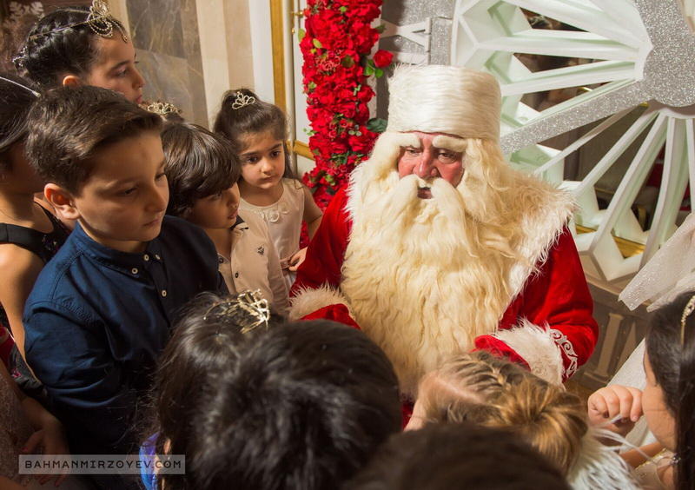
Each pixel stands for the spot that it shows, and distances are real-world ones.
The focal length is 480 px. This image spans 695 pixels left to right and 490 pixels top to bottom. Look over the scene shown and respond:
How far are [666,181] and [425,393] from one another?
5.74 ft

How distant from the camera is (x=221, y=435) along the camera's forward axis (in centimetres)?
69

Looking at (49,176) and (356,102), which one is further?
(356,102)

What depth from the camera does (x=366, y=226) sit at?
5.96 ft

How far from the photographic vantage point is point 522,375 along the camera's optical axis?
0.97m

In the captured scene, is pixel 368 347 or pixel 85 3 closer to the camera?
pixel 368 347

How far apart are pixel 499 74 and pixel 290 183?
1.25 meters

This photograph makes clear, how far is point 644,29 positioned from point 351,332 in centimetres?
195

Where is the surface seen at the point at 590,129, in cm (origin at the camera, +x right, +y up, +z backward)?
(127, 61, -253)

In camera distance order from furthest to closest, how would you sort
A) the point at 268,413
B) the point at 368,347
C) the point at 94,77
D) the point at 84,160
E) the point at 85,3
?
the point at 85,3
the point at 94,77
the point at 84,160
the point at 368,347
the point at 268,413

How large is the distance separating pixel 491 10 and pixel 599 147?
903 millimetres

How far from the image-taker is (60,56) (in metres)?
2.01

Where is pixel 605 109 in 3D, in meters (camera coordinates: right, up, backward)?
(1.15, 0.60, -2.16)

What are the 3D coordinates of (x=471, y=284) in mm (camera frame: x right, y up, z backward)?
(416, -133, -1623)

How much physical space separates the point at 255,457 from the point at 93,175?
2.72 feet

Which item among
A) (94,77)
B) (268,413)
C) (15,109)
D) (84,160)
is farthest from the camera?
(94,77)

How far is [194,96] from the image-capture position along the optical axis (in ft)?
14.7

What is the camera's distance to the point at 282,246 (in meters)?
2.54

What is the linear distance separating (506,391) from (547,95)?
213 centimetres

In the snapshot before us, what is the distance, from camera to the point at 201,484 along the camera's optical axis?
28.3 inches

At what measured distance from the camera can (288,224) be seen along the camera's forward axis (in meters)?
2.53

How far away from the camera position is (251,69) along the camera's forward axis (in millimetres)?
4082

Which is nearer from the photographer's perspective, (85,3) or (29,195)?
(29,195)
